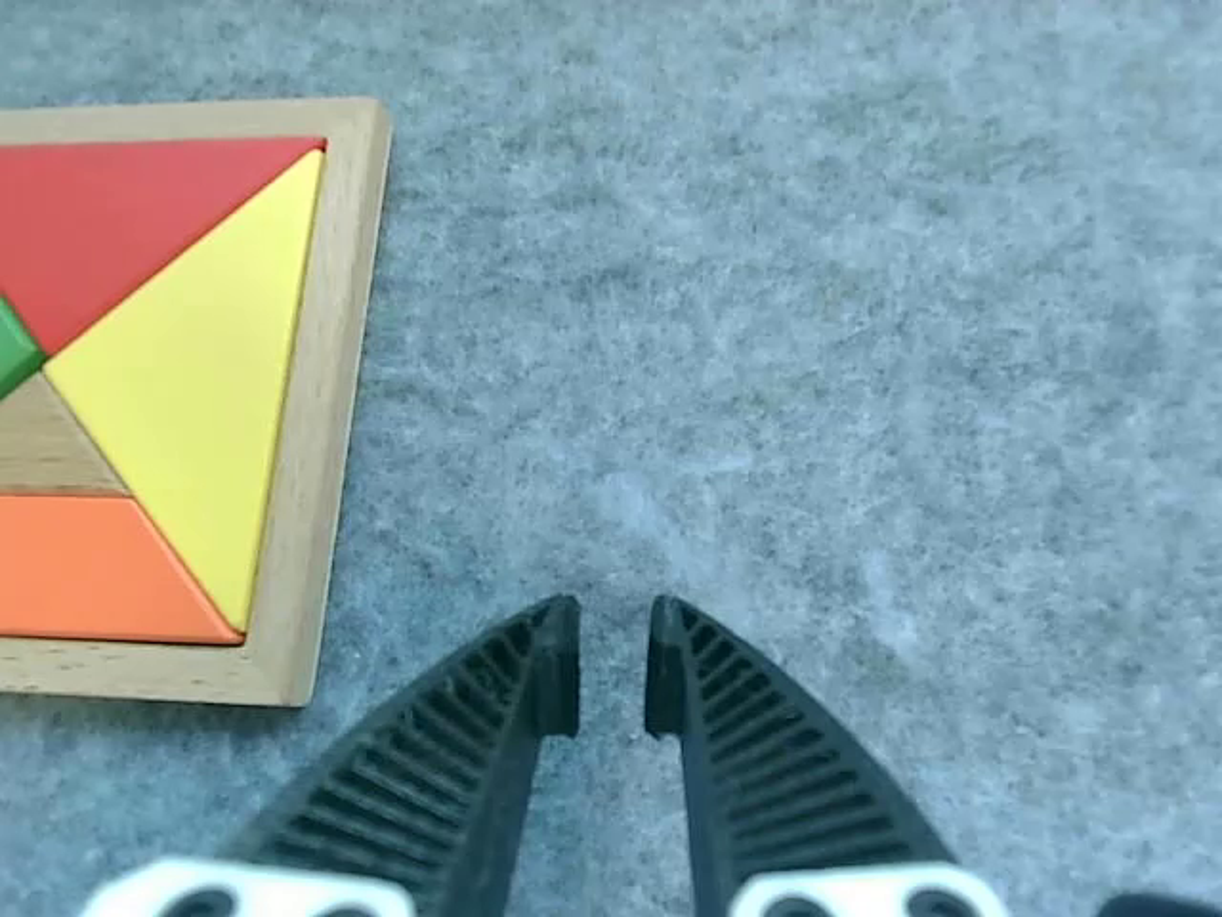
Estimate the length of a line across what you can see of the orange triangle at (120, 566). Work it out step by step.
Real size ≈ 2.5 cm
Edges: (118, 638), (123, 497)
Size in pixels = √((123 − 118)² + (638 − 497)²) = 141 px
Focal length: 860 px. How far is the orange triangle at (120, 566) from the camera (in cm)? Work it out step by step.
Depth = focal length × real size / size in pixels = 860 × 2.5 / 141 = 15.2 cm
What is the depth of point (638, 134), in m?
0.178
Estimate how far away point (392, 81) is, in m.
0.189
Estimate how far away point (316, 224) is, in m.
0.170
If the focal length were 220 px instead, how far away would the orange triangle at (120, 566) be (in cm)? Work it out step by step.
Depth = focal length × real size / size in pixels = 220 × 2.5 / 141 = 3.9 cm
